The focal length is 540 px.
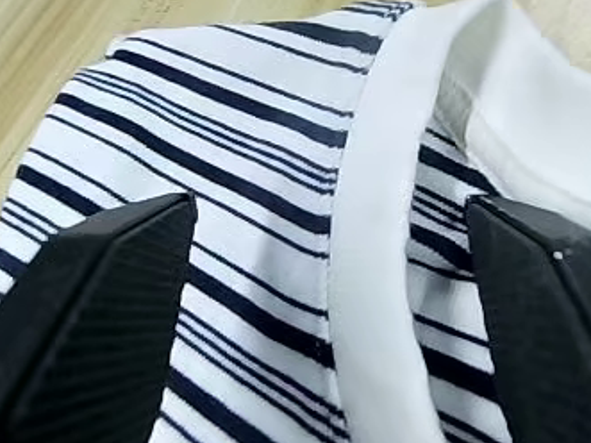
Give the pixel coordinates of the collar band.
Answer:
[377,261]

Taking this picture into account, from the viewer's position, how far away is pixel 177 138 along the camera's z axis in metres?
0.16

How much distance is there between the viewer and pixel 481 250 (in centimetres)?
8.7

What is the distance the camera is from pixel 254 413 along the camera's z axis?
0.378 ft

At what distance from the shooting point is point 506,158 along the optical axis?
0.11 metres

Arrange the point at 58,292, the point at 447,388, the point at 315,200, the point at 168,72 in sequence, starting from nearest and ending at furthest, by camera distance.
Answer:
the point at 58,292 → the point at 447,388 → the point at 315,200 → the point at 168,72

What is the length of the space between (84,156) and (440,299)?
0.12 meters

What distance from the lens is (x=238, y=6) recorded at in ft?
0.59

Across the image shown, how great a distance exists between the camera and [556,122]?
0.11 meters

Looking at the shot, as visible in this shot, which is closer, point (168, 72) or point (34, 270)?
point (34, 270)

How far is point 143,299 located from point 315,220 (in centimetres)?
5.2

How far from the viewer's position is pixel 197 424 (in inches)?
4.71

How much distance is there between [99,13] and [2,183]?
8.2cm

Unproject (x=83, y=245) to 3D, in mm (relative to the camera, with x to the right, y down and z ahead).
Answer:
(-27, 3, 73)

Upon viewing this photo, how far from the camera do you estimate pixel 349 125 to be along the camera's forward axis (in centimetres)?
12.8

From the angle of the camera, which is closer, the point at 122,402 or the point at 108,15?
the point at 122,402

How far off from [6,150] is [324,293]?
0.15 meters

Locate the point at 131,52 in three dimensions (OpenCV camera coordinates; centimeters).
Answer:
(-5.9, -6.1, 19.7)
